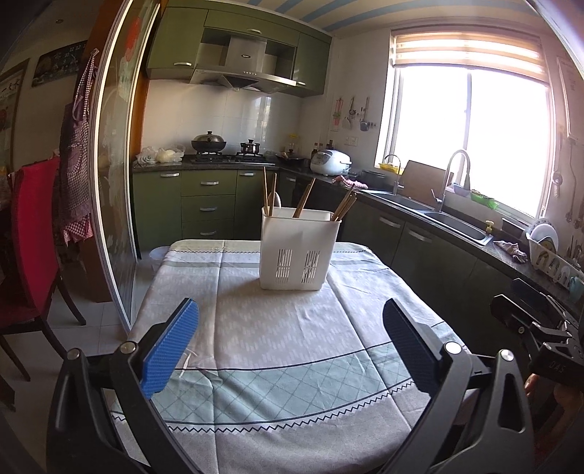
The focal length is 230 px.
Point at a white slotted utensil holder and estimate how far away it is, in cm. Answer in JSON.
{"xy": [298, 250], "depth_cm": 41.5}
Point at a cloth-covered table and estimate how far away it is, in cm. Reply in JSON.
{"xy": [277, 350], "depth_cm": 30.9}
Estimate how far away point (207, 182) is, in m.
1.680
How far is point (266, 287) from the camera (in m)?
0.444
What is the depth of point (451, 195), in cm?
118.7
